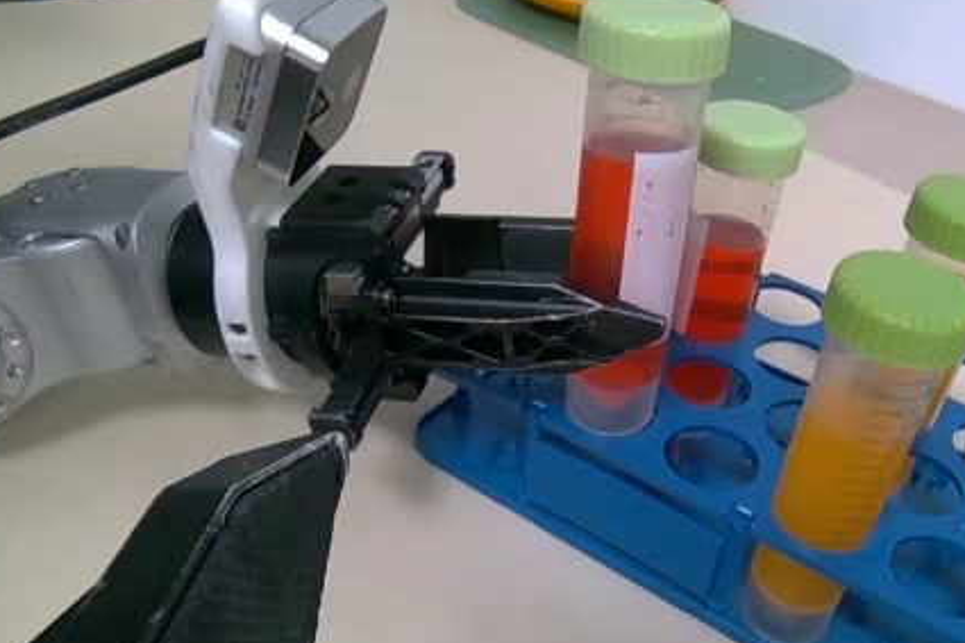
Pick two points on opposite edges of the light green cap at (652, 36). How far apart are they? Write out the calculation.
True size ≈ 3.5 cm
Opposite edges: (579, 28), (728, 45)
Size in pixels = √((728 - 579)² + (45 - 28)²) = 150 px
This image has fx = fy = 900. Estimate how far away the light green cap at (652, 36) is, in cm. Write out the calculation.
Depth = focal length · true size / size in pixels = 900 · 3.5 / 150 = 21.0 cm
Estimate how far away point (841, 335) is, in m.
0.205
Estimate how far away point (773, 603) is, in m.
0.264
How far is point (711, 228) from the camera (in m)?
0.277
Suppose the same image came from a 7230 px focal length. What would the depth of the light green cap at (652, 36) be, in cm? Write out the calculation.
Depth = focal length · true size / size in pixels = 7230 · 3.5 / 150 = 168.7 cm
